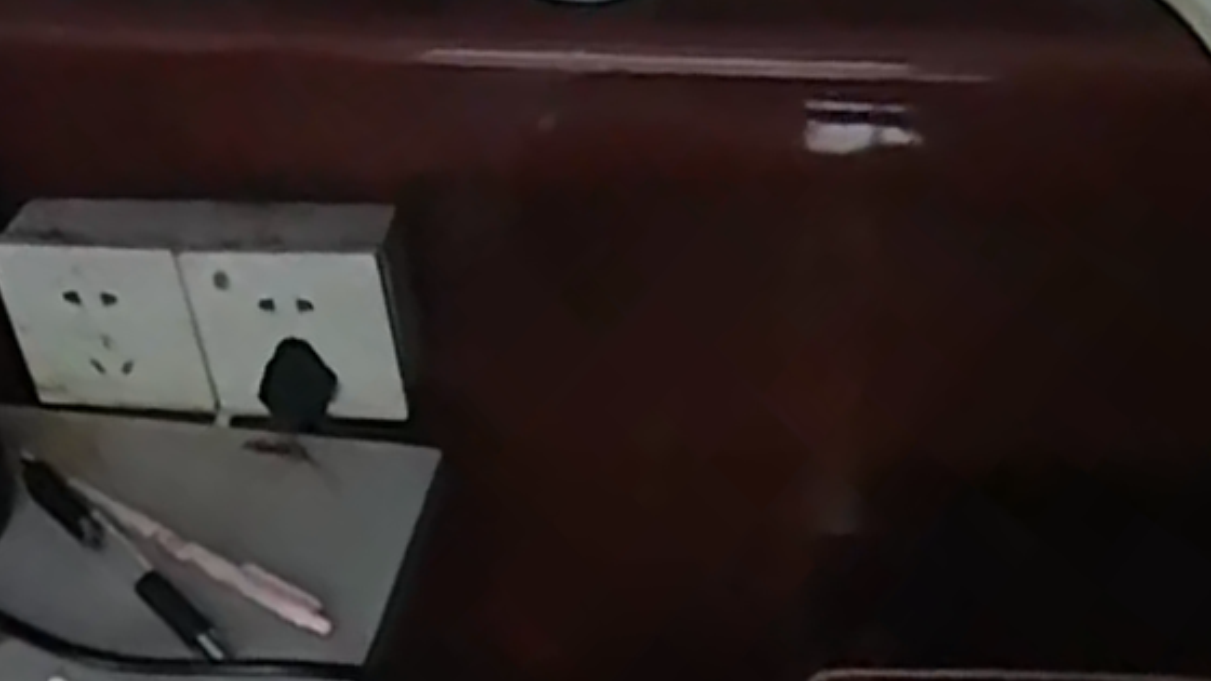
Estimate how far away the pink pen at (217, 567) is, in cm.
56.1
